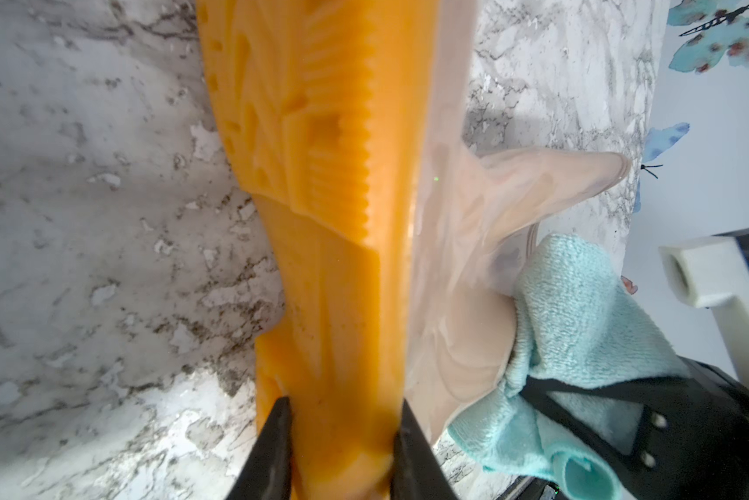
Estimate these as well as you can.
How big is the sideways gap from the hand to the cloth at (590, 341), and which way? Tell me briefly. Roughly 151 millimeters right.
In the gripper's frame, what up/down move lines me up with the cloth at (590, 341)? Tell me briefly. You'd move 39 millimeters down.
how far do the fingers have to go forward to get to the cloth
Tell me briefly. Close to 67 millimeters.
